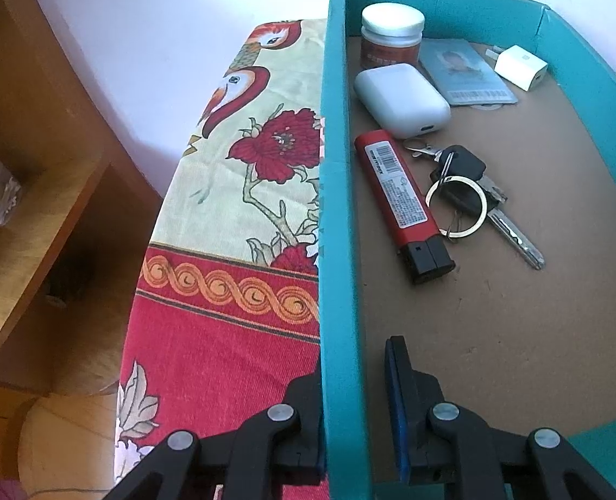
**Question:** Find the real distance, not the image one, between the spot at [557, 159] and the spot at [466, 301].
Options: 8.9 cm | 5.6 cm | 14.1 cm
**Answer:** 14.1 cm

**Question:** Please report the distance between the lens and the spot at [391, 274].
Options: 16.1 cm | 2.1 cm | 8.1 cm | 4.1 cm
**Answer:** 16.1 cm

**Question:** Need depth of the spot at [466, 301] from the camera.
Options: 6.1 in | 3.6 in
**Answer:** 6.1 in

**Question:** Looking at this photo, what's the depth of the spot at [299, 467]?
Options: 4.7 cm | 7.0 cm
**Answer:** 7.0 cm

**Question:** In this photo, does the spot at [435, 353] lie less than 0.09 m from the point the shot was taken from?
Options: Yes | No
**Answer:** No

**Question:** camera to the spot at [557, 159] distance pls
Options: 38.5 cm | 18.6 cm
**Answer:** 18.6 cm

